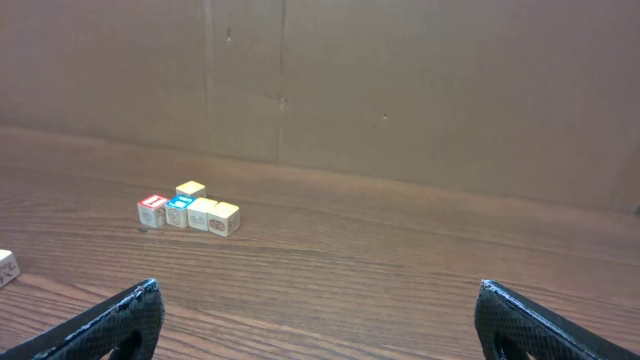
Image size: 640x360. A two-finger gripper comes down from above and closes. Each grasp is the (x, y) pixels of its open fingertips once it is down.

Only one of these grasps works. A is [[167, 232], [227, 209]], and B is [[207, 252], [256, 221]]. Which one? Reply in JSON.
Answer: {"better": "A", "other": "slips"}

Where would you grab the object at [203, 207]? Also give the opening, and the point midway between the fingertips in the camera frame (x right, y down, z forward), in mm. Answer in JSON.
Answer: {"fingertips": [[192, 231], [213, 197]], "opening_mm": 90, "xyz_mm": [-158, 49, 454]}

